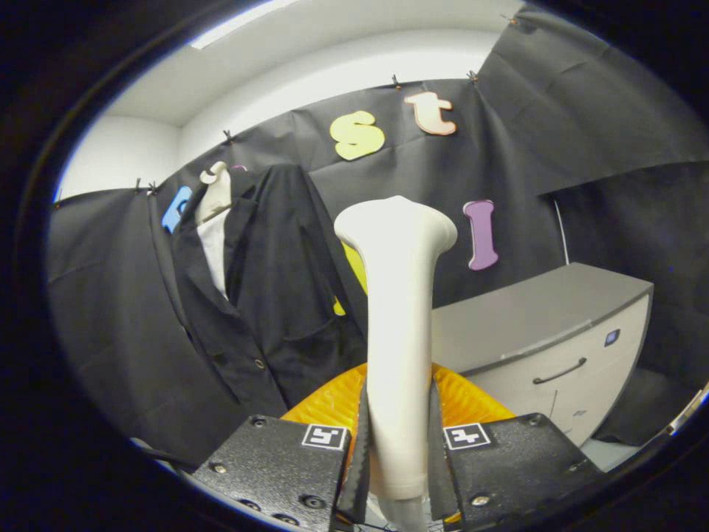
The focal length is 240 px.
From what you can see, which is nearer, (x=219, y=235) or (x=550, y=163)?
(x=219, y=235)

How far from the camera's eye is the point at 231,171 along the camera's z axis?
1.474ft

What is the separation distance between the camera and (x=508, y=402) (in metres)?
0.282

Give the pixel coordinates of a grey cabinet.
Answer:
(550, 332)

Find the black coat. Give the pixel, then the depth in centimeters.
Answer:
(269, 295), 41.4 centimeters

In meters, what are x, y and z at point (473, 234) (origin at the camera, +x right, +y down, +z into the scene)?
(0.427, -0.134, 0.778)

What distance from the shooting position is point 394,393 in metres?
0.097

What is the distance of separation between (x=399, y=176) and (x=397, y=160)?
0.080 m

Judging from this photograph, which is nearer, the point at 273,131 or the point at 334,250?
the point at 334,250

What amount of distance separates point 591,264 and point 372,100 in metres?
1.140

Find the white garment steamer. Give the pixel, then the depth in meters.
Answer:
[396, 310], 0.124 meters

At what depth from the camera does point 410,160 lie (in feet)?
2.527

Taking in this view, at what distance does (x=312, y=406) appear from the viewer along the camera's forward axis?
0.294ft

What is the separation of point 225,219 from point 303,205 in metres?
0.164

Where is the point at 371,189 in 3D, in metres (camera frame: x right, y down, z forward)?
(0.051, -0.313, 0.813)

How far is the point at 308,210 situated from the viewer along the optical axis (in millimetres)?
437

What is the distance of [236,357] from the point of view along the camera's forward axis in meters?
0.426

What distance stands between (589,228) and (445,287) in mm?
601

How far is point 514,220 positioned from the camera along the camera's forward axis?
0.728 metres

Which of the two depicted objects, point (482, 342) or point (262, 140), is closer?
point (482, 342)
